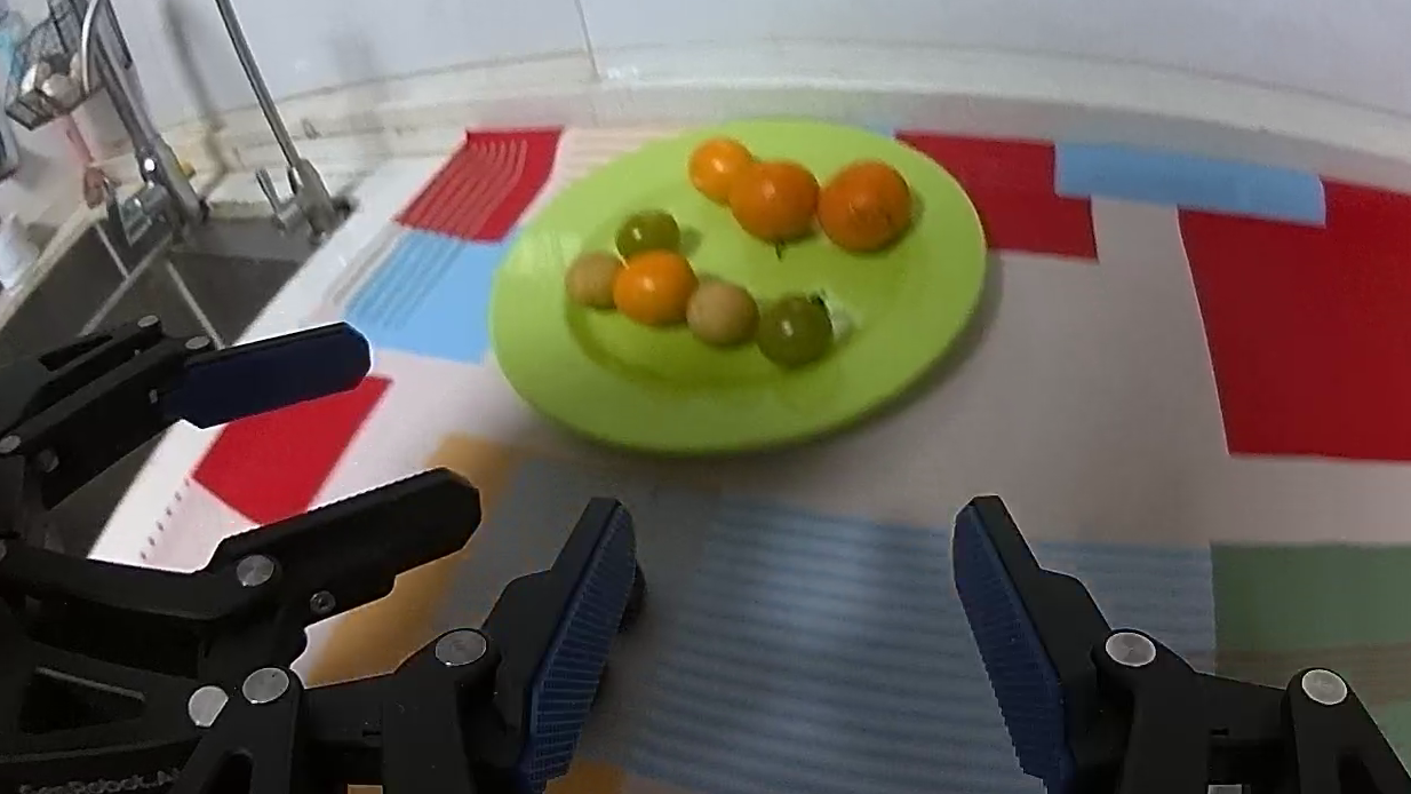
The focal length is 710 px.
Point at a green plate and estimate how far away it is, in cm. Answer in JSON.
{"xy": [621, 383], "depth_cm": 26.2}
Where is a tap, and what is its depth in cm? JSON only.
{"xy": [310, 198], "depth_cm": 41.4}
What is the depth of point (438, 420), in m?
0.273
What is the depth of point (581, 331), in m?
0.291
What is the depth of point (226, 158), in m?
0.544
